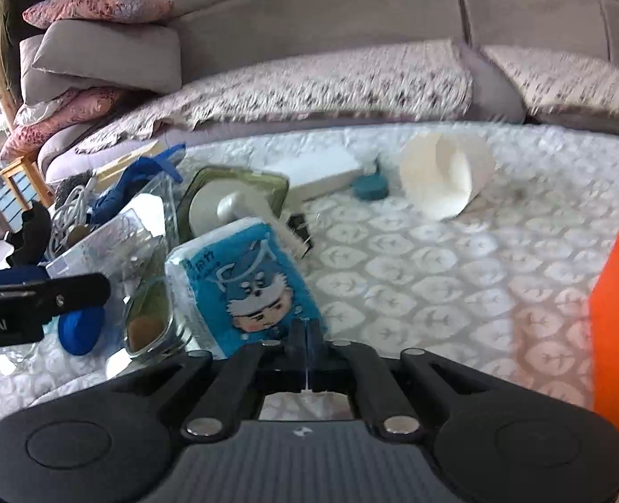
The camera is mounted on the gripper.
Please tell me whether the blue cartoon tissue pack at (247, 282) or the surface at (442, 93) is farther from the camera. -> surface at (442, 93)
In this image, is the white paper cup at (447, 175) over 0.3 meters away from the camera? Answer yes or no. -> No
